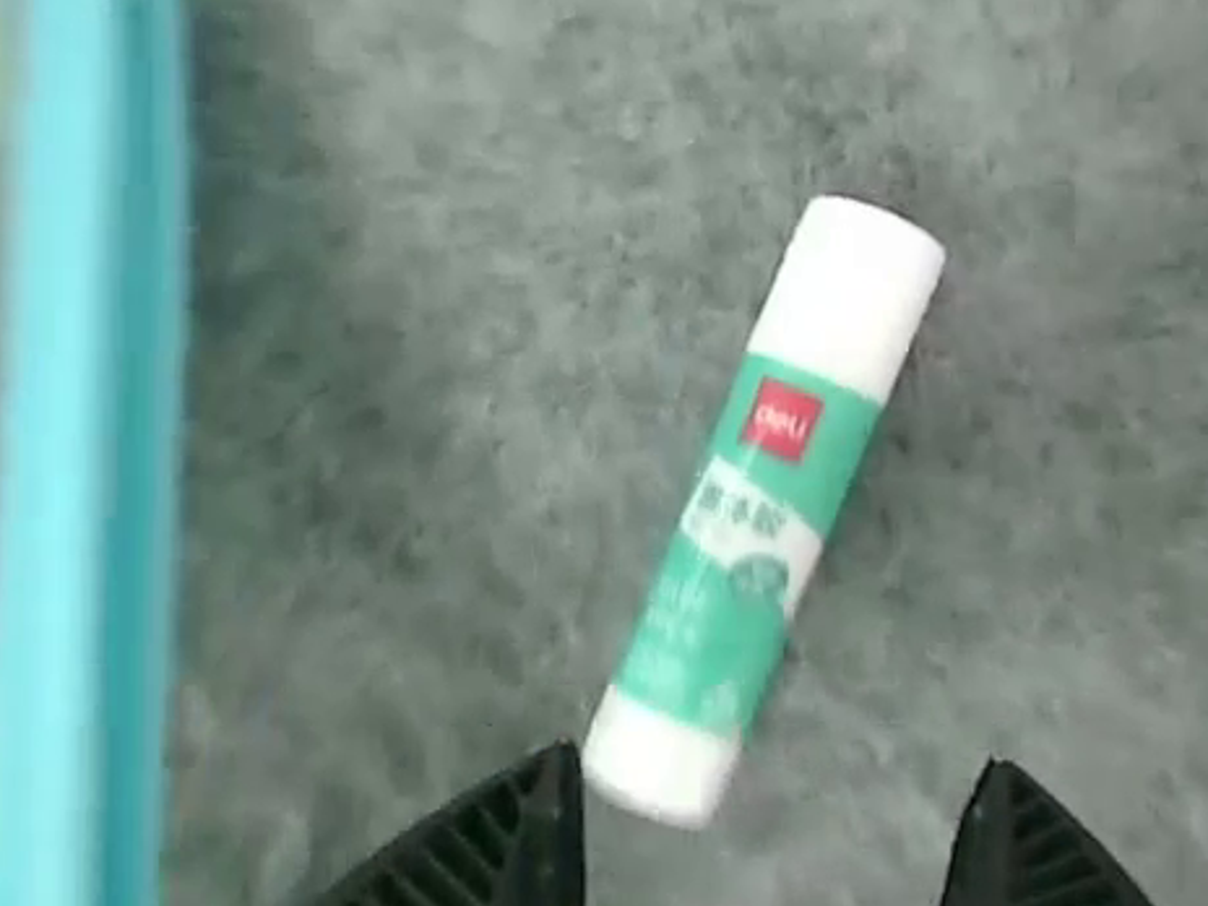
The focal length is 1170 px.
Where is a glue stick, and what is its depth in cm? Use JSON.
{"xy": [769, 511], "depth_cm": 15.8}
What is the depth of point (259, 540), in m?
0.183
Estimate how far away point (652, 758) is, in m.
0.160
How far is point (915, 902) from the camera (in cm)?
17.8
